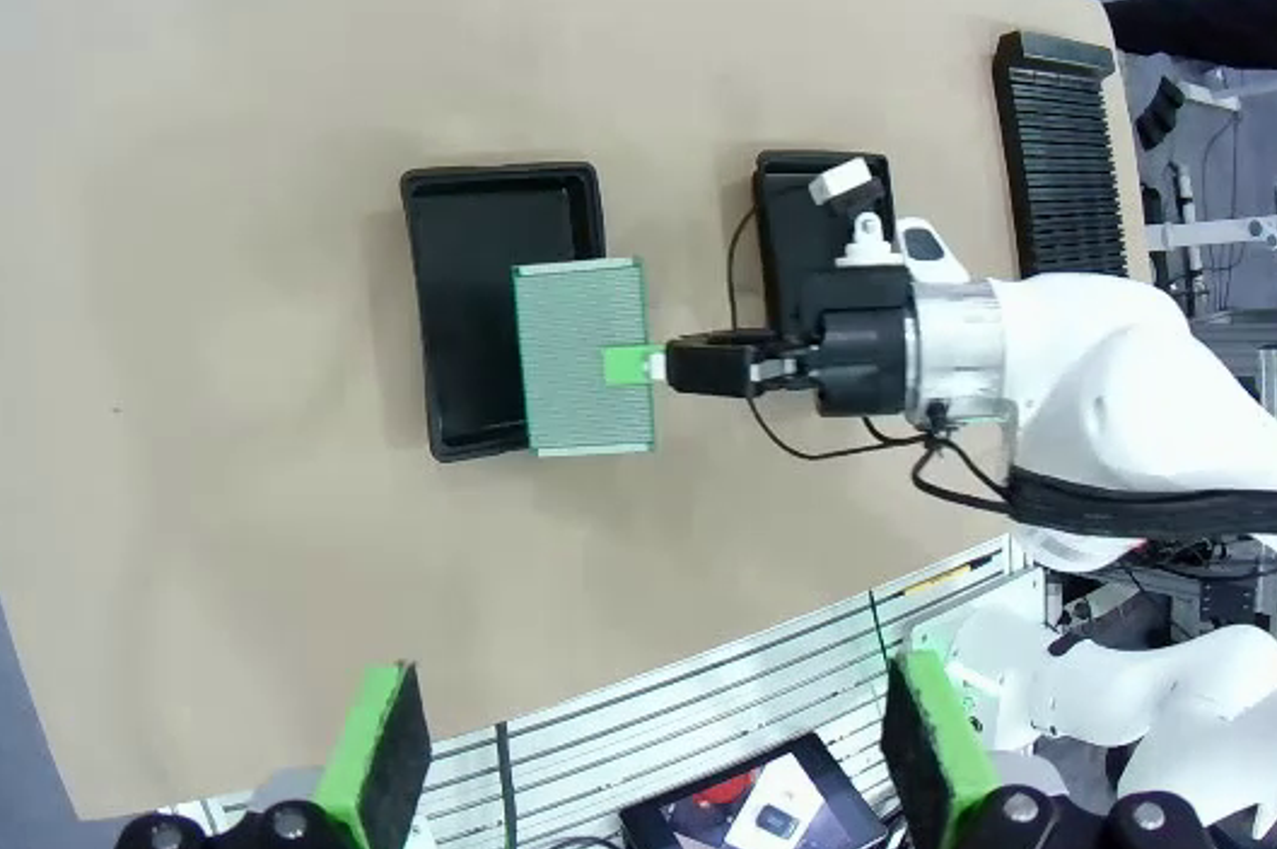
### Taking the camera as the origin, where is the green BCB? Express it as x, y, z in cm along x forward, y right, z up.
[52.6, -4.3, 3.3]

